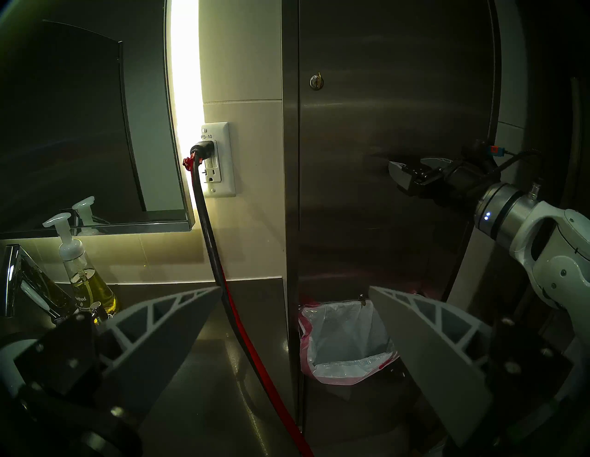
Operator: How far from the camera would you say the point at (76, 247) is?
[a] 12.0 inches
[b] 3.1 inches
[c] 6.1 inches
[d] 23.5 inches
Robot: [a]
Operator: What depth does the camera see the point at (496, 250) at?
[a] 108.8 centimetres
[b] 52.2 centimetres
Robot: [b]
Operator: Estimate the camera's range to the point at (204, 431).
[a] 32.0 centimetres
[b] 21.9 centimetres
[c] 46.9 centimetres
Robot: [b]
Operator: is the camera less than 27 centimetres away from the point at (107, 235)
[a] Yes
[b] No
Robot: [b]
